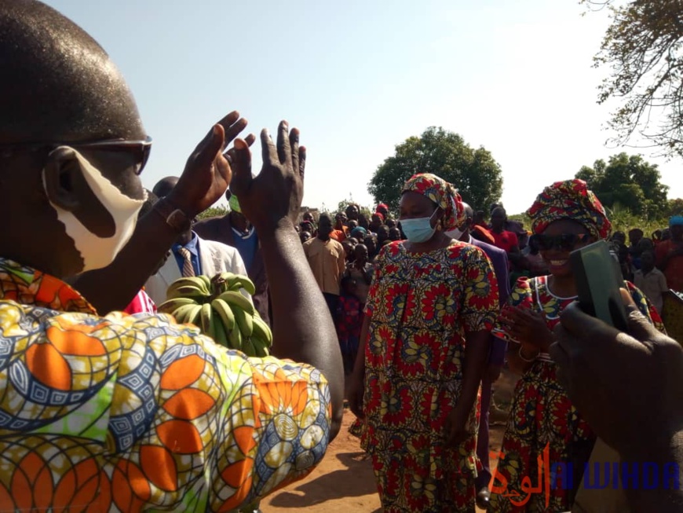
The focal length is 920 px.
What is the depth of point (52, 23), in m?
1.88
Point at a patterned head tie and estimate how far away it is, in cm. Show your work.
Location: (570, 208)
Edges: (534, 202), (606, 214)
Size in pixels = √((606 − 534)² + (214 − 202)²) = 73 px
Real size ≈ 26.0 cm
Distance from the camera = focal length × real size ÷ size in pixels = 920 × 26.0 ÷ 73 = 327.7 cm
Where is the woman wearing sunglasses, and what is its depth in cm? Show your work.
Location: (534, 361)
Edges: (529, 510), (569, 180)
Size in pixels = √((569 − 529)² + (510 − 180)²) = 332 px
Real size ≈ 114.5 cm
Distance from the camera = focal length × real size ÷ size in pixels = 920 × 114.5 ÷ 332 = 317.3 cm
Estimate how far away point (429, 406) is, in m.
3.49
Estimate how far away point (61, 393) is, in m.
1.73
